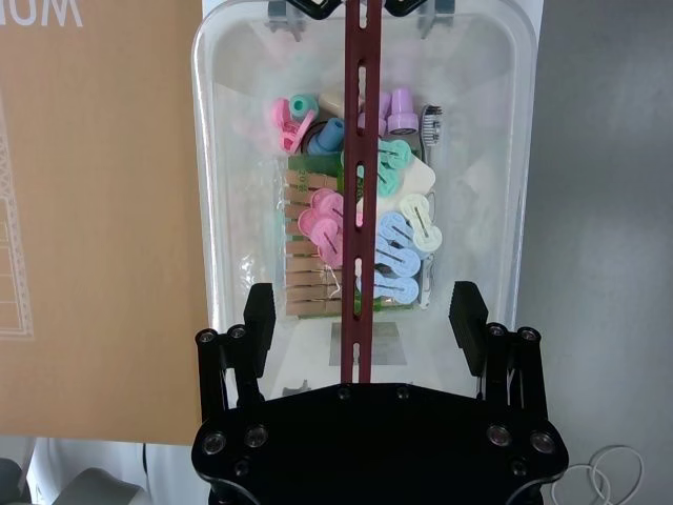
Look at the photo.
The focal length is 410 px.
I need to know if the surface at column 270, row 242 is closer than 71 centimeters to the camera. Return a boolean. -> True
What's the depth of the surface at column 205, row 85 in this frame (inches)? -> About 9.1 inches.
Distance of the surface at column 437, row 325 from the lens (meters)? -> About 0.384 meters.
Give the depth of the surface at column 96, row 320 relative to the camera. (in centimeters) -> About 47.1 centimeters.
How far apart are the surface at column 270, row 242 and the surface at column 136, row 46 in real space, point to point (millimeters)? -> About 241 millimeters.
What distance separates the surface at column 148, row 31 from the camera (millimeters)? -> About 402 millimeters.
